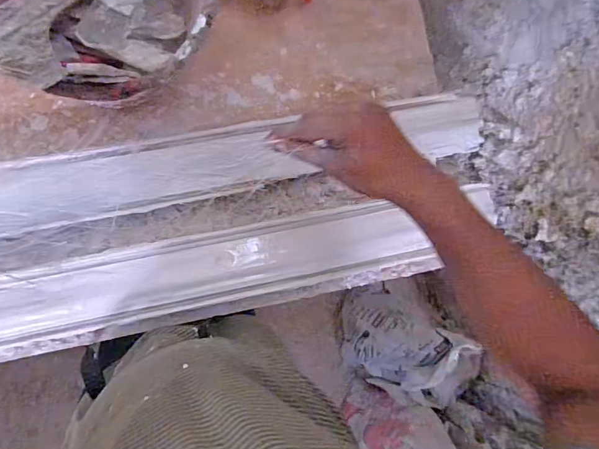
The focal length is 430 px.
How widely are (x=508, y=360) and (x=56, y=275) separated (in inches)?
19.96

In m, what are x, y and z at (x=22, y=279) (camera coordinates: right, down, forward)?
(-0.339, 0.068, 0.476)

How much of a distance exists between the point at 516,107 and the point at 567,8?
0.189 m

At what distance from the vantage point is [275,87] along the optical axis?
71.1 centimetres

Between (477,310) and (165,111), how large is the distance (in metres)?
0.498

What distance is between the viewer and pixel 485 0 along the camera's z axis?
3.080ft

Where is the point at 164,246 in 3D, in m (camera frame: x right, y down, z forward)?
(-0.197, 0.031, 0.594)

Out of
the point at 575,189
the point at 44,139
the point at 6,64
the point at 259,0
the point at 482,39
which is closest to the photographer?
the point at 6,64

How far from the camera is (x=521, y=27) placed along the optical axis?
880 millimetres

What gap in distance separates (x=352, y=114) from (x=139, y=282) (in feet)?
1.216

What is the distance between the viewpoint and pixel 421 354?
1.232m

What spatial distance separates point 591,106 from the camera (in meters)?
0.790

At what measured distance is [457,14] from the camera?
3.375 ft

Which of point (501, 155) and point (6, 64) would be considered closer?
point (6, 64)

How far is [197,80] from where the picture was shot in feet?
2.186

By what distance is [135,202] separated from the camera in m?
0.566

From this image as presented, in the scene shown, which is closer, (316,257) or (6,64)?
(6,64)

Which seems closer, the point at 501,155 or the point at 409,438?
the point at 501,155

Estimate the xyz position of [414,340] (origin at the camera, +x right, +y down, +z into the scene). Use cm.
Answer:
(29.2, 31.1, 125.3)

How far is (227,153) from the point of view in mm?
622

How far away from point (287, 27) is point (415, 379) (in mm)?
954

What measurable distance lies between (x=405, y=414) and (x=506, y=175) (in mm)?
682

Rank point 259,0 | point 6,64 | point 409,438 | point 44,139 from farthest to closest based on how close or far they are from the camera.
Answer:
1. point 409,438
2. point 259,0
3. point 44,139
4. point 6,64
